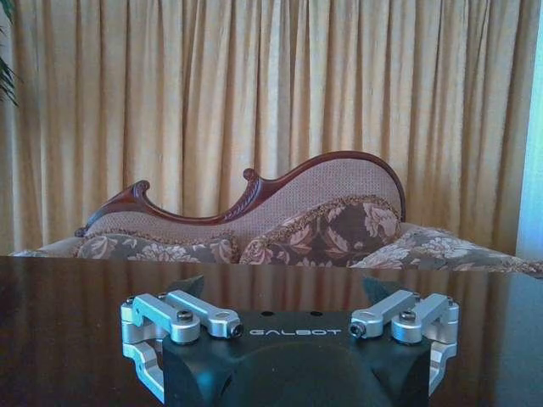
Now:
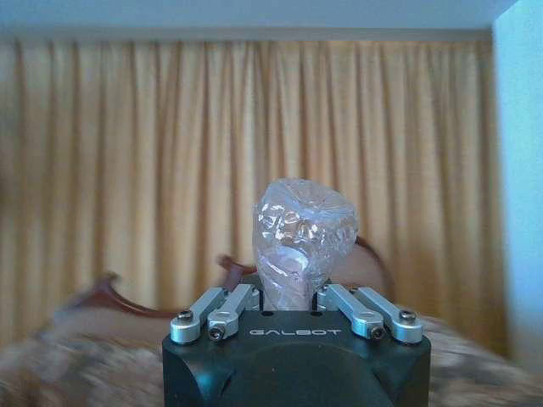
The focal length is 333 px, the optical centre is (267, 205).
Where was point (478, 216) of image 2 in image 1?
[497, 153]
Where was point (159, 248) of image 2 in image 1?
[183, 167]
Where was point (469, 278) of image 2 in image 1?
[480, 213]
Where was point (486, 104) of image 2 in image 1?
[524, 35]
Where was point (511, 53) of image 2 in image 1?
out of view
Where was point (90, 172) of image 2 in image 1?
[117, 89]
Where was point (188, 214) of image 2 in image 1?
[212, 135]
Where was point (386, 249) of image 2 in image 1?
[402, 177]
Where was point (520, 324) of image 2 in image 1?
[524, 250]
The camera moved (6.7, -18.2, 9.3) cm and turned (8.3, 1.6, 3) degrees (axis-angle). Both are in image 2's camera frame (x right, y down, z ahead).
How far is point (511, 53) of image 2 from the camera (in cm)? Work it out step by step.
Match in image 1: out of view, so can't triangulate
Depth ≈ 176.3 cm
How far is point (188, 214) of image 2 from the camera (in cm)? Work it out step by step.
Match in image 1: (212, 135)
Lens distortion: small
Without the rotation = (212, 135) rotated by (-8.3, -1.6, -3) degrees = (201, 187)
Shift in y = 187 - 214 = -27 px
Pixels from centre = 187 - 205 = -18 px
Depth = (focal length × move down - pixels from centre × move ahead) / shift = (333 × (-18.2) - (-18) × 9.3) / (-27) = (-6060.6 - (-167.4)) / (-27) = -5893.2 / (-27) = 218.3 cm
